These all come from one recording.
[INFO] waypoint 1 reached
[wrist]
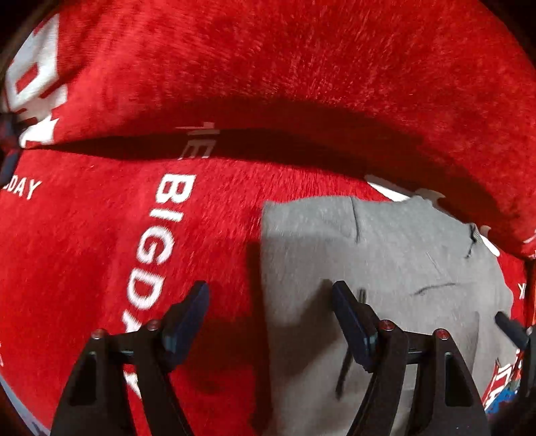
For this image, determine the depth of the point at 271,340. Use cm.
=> 11.7 cm
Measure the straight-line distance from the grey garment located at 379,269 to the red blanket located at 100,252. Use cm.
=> 23.8 cm
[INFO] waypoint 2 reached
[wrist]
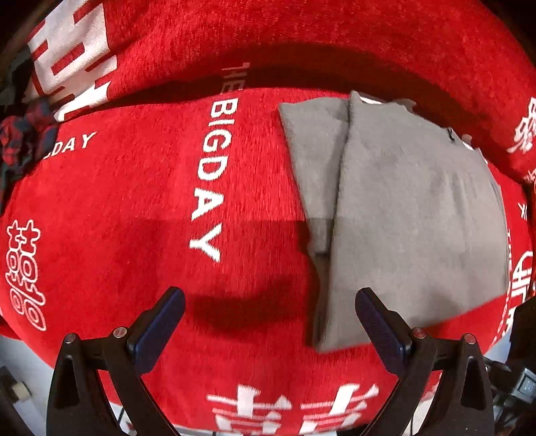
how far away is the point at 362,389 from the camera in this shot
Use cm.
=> 16.7 cm
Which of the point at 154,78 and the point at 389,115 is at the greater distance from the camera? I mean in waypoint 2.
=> the point at 389,115
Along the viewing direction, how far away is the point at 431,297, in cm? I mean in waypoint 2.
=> 17.4 cm
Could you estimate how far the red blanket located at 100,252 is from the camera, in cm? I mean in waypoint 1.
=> 14.0 cm
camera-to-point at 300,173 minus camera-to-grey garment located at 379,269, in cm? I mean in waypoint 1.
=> 3.0 cm
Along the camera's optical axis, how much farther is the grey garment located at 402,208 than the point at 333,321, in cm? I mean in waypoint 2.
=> 2.8 cm
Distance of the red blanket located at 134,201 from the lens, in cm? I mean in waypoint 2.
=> 19.4 cm
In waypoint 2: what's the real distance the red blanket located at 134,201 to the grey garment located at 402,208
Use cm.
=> 29.1 cm
